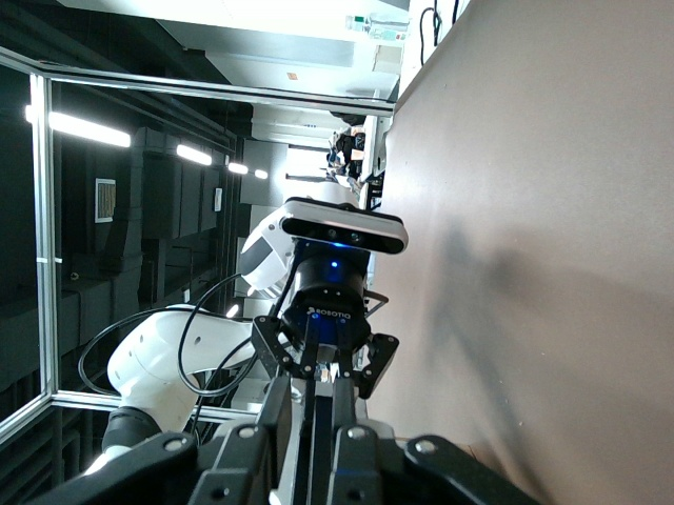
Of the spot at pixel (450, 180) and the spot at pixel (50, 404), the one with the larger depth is the spot at pixel (50, 404).
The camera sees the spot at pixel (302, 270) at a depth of 290 mm.
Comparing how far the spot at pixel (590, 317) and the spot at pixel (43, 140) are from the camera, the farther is the spot at pixel (43, 140).
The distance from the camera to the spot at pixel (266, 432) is 122 mm.
